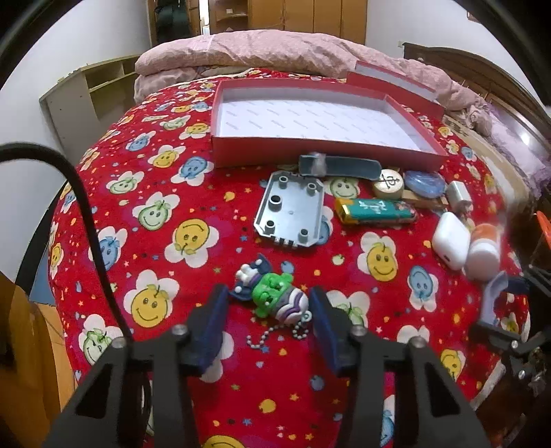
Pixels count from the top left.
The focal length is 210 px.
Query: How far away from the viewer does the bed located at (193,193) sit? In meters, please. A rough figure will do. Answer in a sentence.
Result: Seen from the camera, the bed located at (193,193) lies at a depth of 0.17m.
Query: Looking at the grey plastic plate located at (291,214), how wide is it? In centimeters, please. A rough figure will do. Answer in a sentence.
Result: For the grey plastic plate located at (291,214), the width is 5cm.
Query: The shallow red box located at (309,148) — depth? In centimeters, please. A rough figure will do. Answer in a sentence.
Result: Relative to the camera, the shallow red box located at (309,148) sits at a depth of 17cm.
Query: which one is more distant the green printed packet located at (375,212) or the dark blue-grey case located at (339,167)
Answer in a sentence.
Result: Measured from the camera, the farther of the green printed packet located at (375,212) and the dark blue-grey case located at (339,167) is the dark blue-grey case.
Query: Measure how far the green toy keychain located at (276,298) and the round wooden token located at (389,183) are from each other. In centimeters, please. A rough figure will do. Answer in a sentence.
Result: The 3D distance between the green toy keychain located at (276,298) and the round wooden token located at (389,183) comes to 14cm.
